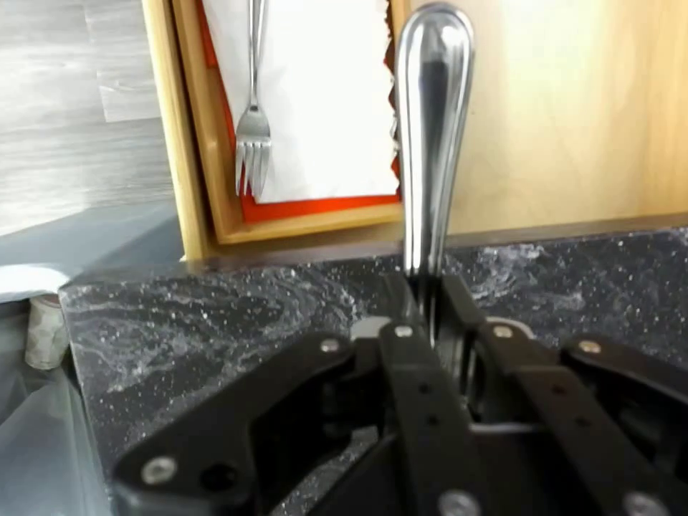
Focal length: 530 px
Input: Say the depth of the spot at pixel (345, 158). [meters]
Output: 0.414m.
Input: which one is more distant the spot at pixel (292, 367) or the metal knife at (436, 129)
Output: The metal knife at (436, 129).
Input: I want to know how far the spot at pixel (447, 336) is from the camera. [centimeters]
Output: 16.3cm.
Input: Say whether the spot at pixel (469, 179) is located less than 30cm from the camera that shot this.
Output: No.
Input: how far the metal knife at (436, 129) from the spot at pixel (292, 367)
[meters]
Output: 0.085m.
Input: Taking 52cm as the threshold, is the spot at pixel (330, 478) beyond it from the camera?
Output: No.
